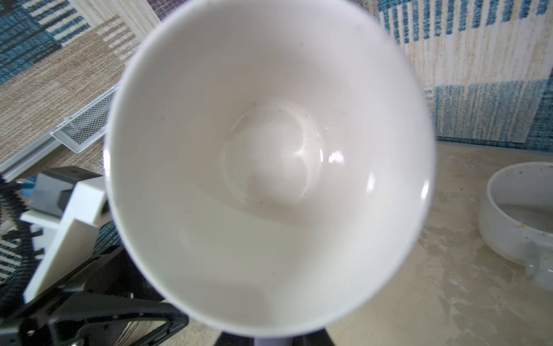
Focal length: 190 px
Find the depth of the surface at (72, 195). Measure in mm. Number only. 142
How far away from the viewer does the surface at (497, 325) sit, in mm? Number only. 228
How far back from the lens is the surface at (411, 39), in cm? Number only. 34.6
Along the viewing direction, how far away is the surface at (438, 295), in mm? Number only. 267
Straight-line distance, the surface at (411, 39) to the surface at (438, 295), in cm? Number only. 38.9
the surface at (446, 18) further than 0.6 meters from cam No.
